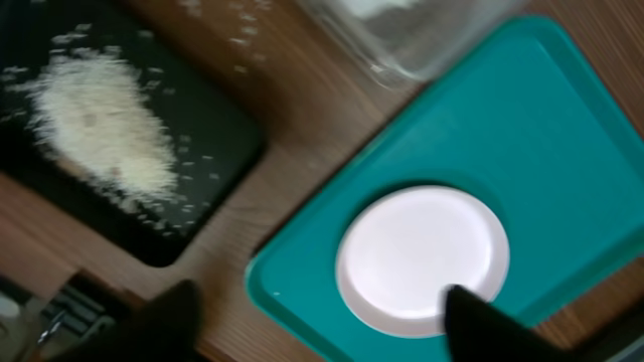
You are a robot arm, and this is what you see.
### does the gripper need to shift left to line up with the black tray at pixel (199, 115)
Answer yes or no.
yes

### Tool tip moves 50 centimeters along its heading. Still short of the black tray at pixel (199, 115) afterwards? Answer yes or no.
no

